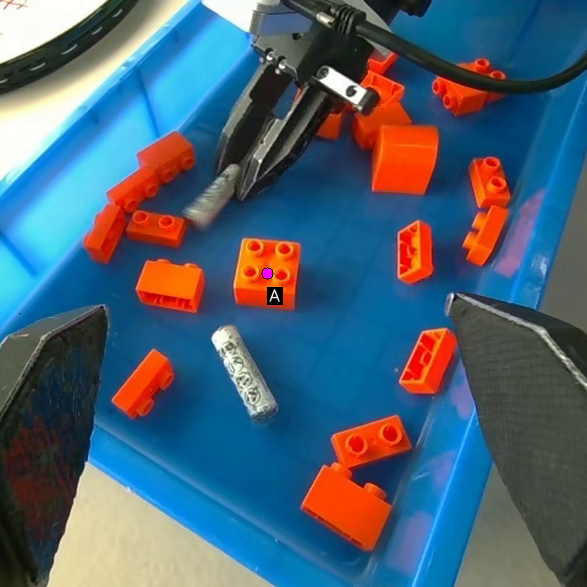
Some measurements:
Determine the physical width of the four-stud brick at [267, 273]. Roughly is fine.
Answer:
Approximately 1 inch.
